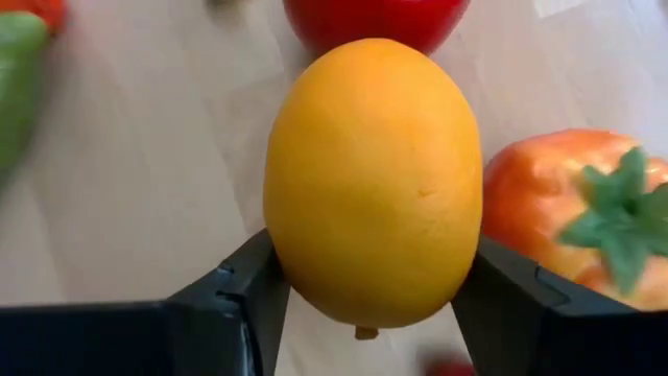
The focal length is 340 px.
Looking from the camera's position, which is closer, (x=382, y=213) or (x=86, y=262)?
(x=382, y=213)

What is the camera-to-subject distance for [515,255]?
0.259 feet

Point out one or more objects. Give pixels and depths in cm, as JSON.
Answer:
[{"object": "yellow lemon", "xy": [372, 179], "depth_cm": 6.7}]

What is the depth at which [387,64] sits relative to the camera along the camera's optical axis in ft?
0.25

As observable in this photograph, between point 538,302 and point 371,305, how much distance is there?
1.23 inches

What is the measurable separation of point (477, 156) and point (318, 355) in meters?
0.13

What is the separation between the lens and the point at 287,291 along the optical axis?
0.09 m

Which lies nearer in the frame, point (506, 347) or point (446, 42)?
point (506, 347)

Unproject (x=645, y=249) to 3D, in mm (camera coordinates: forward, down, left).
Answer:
(108, 20, -102)

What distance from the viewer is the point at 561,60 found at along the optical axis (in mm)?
183

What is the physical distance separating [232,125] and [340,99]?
11.7 centimetres

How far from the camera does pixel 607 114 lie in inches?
7.06

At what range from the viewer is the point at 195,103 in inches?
6.93

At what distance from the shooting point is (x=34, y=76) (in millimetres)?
151

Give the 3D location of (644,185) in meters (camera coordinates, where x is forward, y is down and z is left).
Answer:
(0.113, -0.001, -0.106)

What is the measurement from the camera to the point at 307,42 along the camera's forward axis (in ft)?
0.48

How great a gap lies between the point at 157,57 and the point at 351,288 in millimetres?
172
